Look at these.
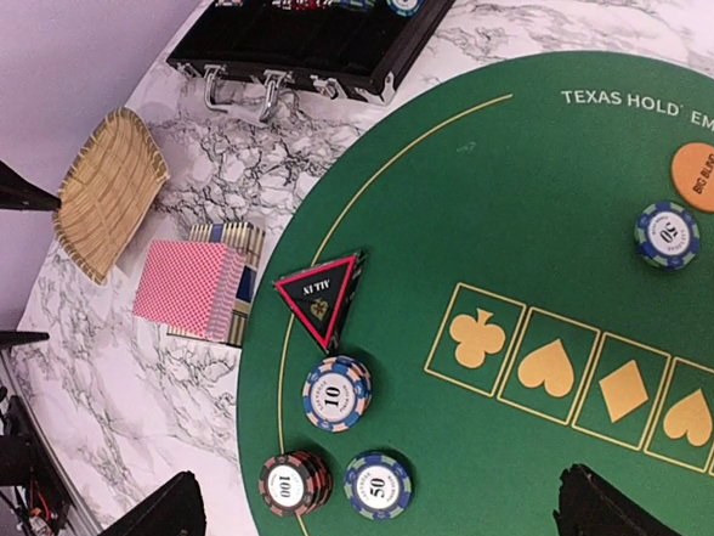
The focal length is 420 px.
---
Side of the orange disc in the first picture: right.
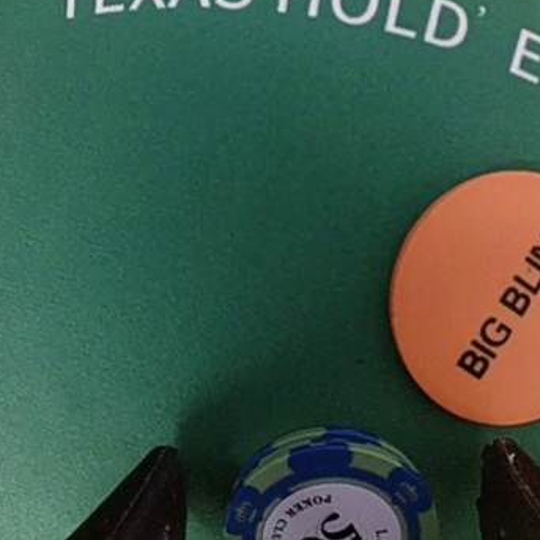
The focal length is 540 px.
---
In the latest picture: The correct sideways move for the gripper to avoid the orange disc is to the left.
